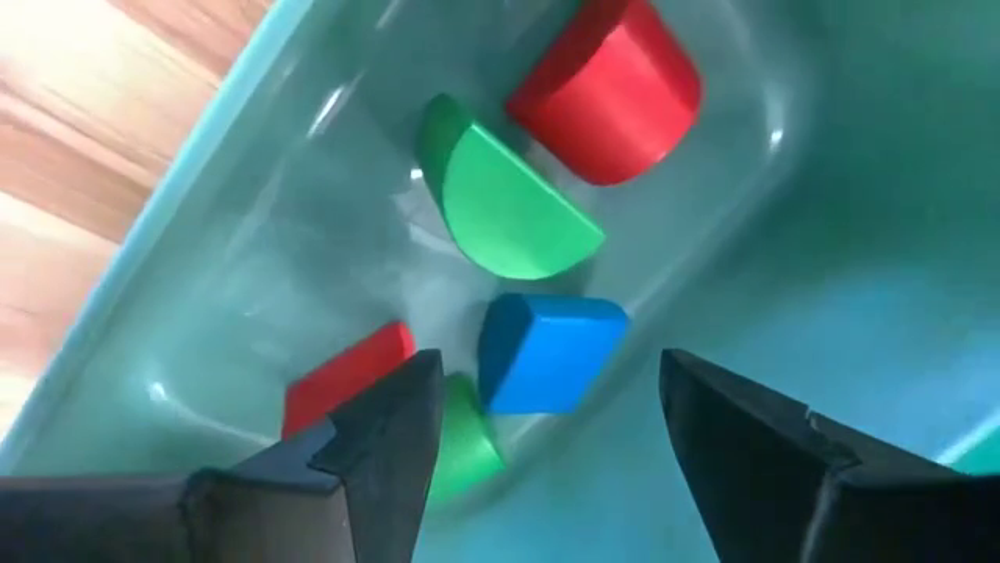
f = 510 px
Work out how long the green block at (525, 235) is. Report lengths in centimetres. It's 4.3cm long.
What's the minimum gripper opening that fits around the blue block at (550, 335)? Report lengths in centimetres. The blue block at (550, 335): about 3.8cm.
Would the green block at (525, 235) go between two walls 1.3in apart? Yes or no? yes
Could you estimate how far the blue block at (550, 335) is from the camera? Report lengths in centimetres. 13.5cm from the camera.
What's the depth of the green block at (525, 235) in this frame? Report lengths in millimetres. Around 107mm.
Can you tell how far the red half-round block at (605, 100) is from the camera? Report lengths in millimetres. I'd estimate 105mm.
